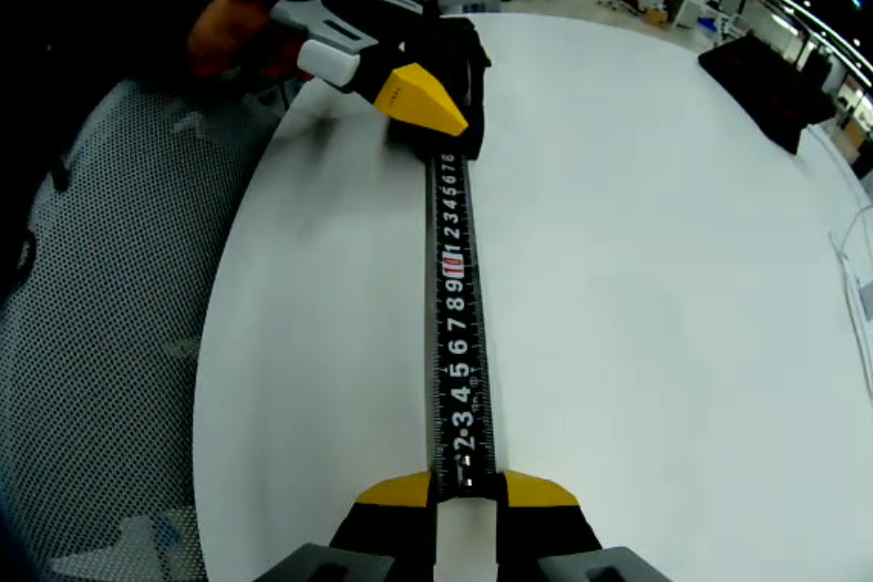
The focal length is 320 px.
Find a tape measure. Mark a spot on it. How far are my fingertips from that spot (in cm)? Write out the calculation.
Where the fingertips would meet: at (477, 459), depth ≈ 12.5 cm
Tape measure: at (461, 431), depth ≈ 11.2 cm
Forward = object depth - fingertip depth = 11.2 - 12.5 = -1.3 cm
Right of the fingertips ≈ -0.6 cm
Down from the fingertips ≈ -1.8 cm
Total distance = √(forward² + right² + down²) = √((-1.3)² + (-0.6)² + (-1.8)²) = 2.3 cm
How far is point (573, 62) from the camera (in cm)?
23.9
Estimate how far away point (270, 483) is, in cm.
12.0
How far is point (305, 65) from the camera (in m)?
0.12
